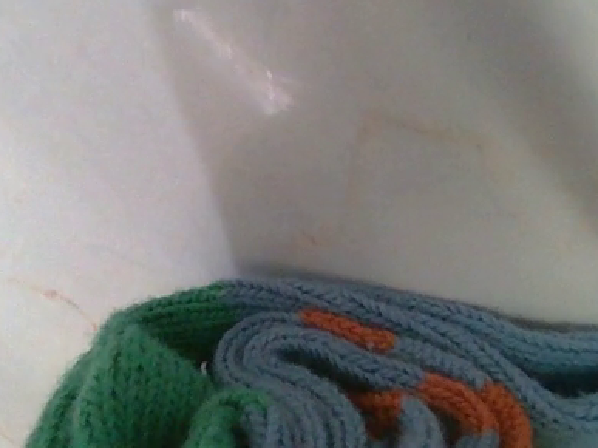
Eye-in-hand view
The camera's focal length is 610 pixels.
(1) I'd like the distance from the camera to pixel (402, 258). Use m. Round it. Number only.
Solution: 0.07
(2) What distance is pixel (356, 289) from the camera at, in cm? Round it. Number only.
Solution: 7
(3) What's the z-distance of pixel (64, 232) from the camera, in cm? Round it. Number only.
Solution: 8
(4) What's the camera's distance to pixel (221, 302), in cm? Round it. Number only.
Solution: 7
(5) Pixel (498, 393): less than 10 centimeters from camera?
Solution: Yep.
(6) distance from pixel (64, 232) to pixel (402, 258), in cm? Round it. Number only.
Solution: 4
